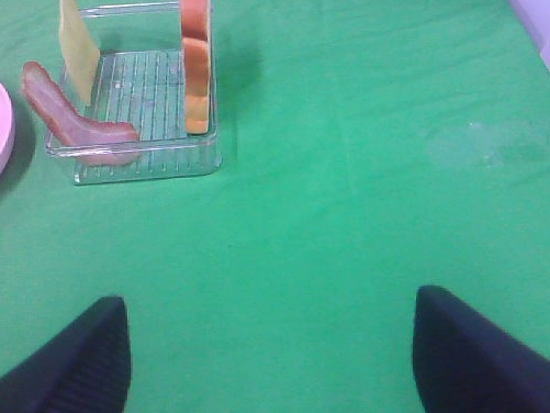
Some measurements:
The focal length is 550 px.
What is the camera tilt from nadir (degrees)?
37°.
